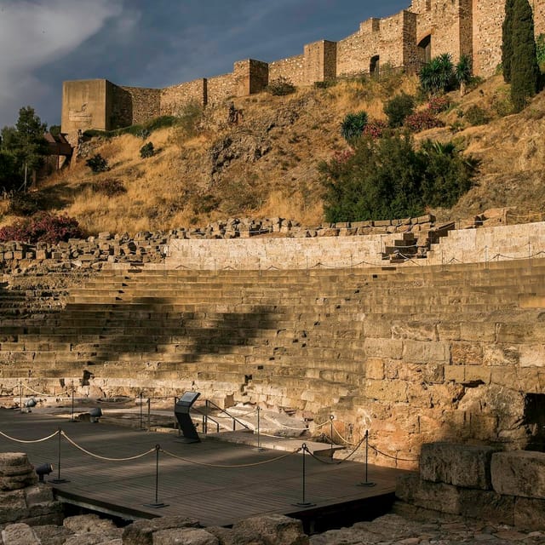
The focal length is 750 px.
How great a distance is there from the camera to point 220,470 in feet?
27.8

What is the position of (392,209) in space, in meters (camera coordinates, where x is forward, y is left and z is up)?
(23.28, -3.73, 1.94)

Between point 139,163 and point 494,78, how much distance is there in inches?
673

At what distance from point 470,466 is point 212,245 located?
15.9 m

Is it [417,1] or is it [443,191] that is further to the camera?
[417,1]

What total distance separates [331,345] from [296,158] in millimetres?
20306

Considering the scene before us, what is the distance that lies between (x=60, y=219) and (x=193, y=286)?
34.3 ft

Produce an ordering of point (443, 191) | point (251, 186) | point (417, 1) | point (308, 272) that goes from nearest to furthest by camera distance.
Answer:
point (308, 272), point (443, 191), point (251, 186), point (417, 1)

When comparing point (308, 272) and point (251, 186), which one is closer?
point (308, 272)

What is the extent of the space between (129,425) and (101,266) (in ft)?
38.1

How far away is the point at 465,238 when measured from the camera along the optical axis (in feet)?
59.2

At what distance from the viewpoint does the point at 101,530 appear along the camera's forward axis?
6.69 m

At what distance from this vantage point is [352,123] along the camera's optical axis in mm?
31750

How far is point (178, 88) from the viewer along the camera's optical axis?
4494 cm

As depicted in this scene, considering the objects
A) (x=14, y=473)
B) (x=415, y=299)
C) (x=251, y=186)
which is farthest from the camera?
(x=251, y=186)

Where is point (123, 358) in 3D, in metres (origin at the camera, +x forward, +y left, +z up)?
(15.90, 3.16, -1.81)

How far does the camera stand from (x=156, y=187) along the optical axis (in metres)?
32.9

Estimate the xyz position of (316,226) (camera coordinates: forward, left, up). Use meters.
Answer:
(24.53, -1.43, 1.51)

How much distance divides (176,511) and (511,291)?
8567 mm

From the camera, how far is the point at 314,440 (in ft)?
33.2

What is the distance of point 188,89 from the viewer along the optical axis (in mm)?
44344

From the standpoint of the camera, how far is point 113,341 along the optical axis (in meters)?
16.5

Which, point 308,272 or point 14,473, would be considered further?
point 308,272
